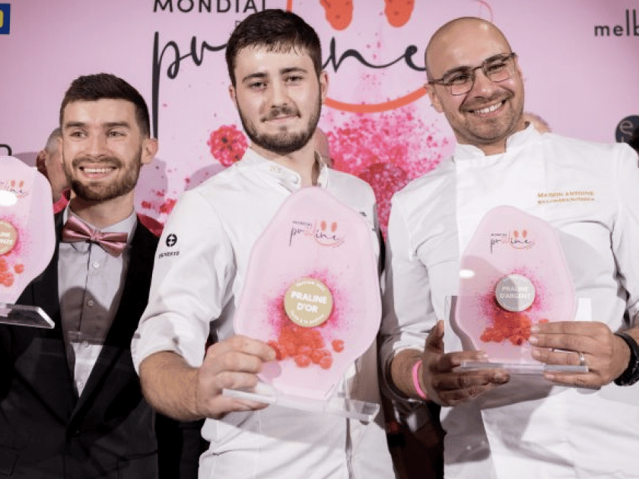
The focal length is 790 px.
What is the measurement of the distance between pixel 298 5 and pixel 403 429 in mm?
1518

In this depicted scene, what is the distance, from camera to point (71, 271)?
2.28 metres

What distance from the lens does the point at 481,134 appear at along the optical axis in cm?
197

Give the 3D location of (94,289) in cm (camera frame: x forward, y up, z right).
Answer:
(226, -14, -64)

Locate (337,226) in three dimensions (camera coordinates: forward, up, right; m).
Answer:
(1.50, 0.02, 0.03)

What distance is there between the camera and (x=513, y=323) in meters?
1.61

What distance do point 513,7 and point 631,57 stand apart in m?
0.46

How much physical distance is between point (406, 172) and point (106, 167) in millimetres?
1045

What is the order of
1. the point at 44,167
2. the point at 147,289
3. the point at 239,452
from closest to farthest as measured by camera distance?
1. the point at 239,452
2. the point at 147,289
3. the point at 44,167

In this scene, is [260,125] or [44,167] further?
[44,167]

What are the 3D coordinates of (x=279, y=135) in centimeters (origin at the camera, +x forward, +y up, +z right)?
(194, 26, -10)

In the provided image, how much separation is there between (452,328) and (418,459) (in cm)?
81

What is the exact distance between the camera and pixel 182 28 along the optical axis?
112 inches

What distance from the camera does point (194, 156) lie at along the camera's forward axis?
9.17 feet

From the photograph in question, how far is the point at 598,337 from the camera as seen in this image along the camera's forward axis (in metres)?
1.47

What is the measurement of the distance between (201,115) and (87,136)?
542mm

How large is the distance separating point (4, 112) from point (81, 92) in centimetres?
57

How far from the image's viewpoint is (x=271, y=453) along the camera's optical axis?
1.77 m

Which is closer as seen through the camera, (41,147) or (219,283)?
(219,283)

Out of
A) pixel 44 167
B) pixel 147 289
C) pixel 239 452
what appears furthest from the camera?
pixel 44 167

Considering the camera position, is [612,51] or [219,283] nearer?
[219,283]

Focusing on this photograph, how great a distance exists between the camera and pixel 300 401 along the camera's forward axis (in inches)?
54.1

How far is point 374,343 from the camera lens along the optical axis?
196 centimetres
